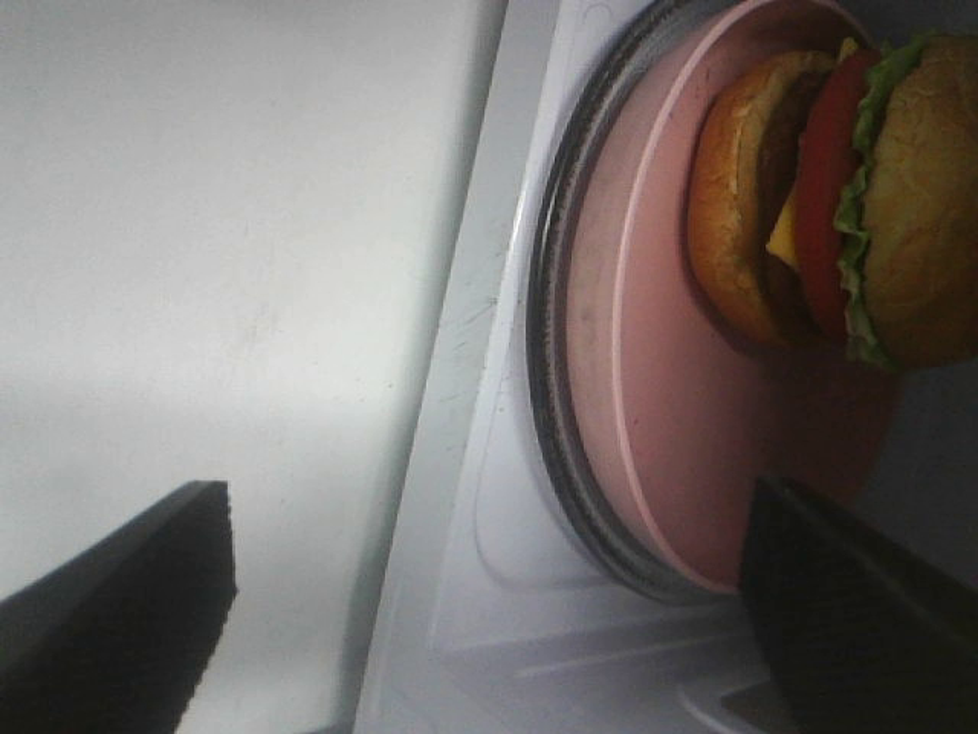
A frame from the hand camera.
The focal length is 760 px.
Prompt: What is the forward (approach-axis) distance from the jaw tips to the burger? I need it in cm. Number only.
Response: 11.4

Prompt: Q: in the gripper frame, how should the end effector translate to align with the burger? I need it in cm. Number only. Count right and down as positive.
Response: [10.0, -2.8]

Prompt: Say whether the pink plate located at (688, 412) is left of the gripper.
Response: Nope.

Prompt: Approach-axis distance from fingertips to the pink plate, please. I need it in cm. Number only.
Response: 14.9

